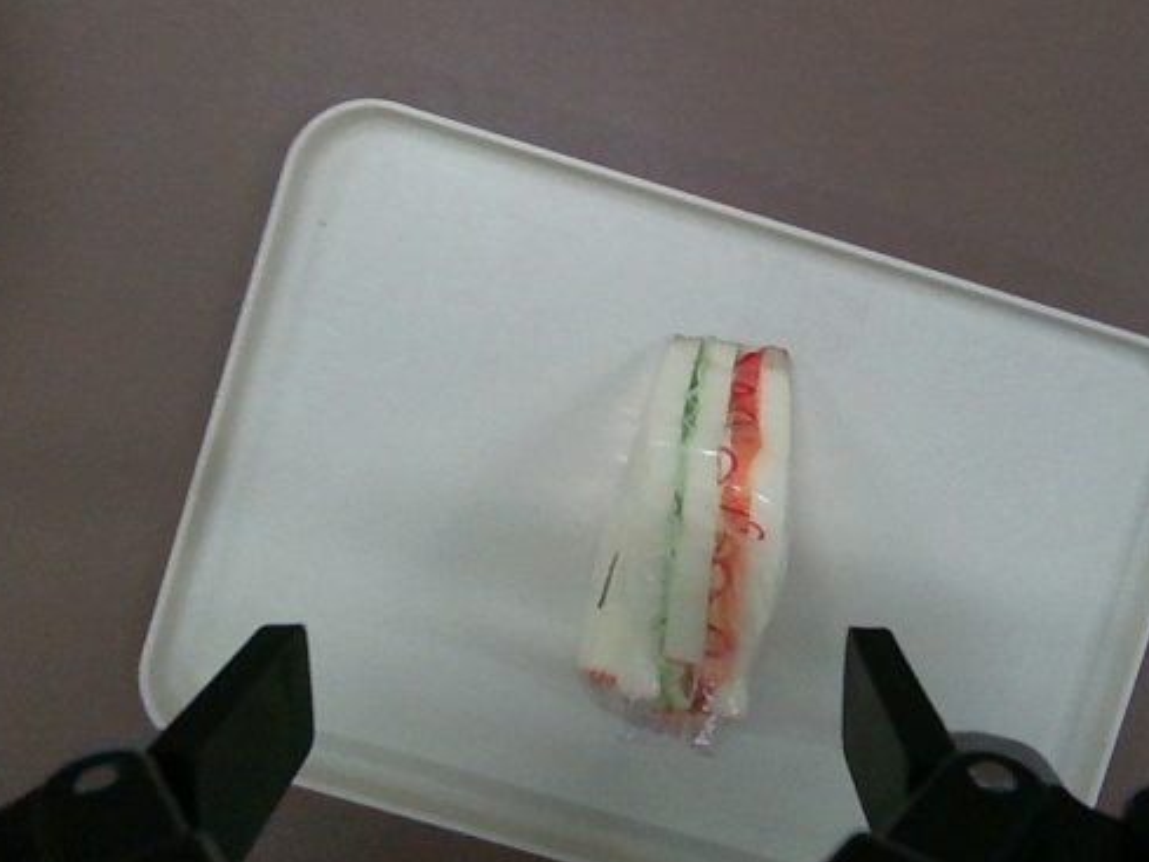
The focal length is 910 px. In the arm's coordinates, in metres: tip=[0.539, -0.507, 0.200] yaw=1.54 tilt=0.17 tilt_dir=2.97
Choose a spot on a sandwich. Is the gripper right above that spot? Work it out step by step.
Sandwich: pixel (696, 524)
Going straight down, the gripper lands at: (608, 480)
Gap right in the image ≈ 0.030 m
Gap up in the image ≈ -0.009 m
Image right, in the arm's axes = (cos(yaw), sin(yaw)) = (cos(1.54), sin(1.54)) = (0.031, 1.000)
Image up, in the arm's axes = (-sin(yaw), cos(yaw)) = (-1.000, 0.031)
Move = gap right * image right + gap up * image up = 0.030 * (0.031, 1.000) + (-0.009) * (-1.000, 0.031) = (0.010, 0.030) m
New position = tip + move = (0.539, -0.507) + (0.010, 0.030) = (0.549, -0.477) m
Distance to move = sqrt(0.010^2 + 0.030^2) = 0.032 m
Lined up (within 0.02 m)? 0.032 >= 0.02, so no
